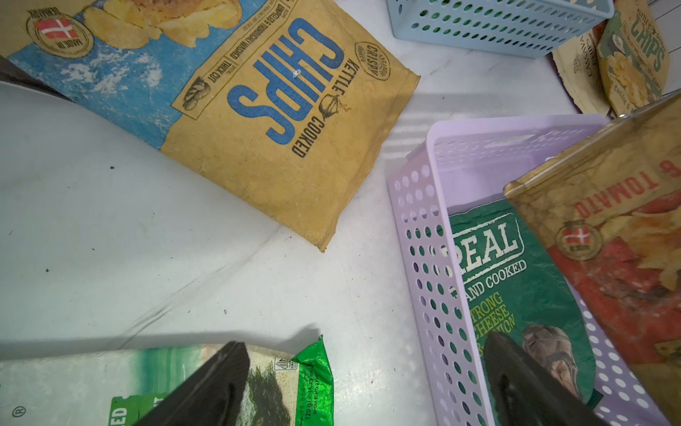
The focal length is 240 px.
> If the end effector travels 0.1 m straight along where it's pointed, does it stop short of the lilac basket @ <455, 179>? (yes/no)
Yes.
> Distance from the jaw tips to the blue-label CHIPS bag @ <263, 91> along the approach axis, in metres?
Looks like 0.150 m.
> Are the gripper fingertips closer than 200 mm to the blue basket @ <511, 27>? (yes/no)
No.
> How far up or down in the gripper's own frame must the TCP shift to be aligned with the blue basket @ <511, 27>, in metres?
The gripper's vertical error to the blue basket @ <511, 27>, expressed in its own frame, is 0.145 m up.
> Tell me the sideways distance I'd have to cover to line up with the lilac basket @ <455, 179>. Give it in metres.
Roughly 0.118 m right for the lilac basket @ <455, 179>.
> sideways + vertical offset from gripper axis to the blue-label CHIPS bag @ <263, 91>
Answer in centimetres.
To line the gripper up with the blue-label CHIPS bag @ <263, 91> in its own frame, it should move 7.0 cm left and 8.4 cm up.
